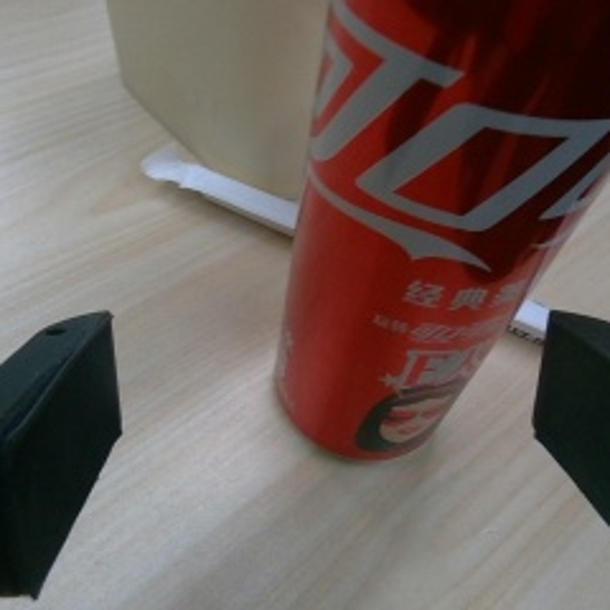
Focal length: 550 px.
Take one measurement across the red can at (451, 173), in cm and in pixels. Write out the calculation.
Physical size ≈ 5.2 cm
Edges: (320, 83), (557, 246)
Size in the image = √((557 − 320)² + (246 − 83)²) = 288 px
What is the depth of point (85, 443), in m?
0.08
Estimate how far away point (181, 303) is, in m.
0.20
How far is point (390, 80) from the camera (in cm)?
8.2
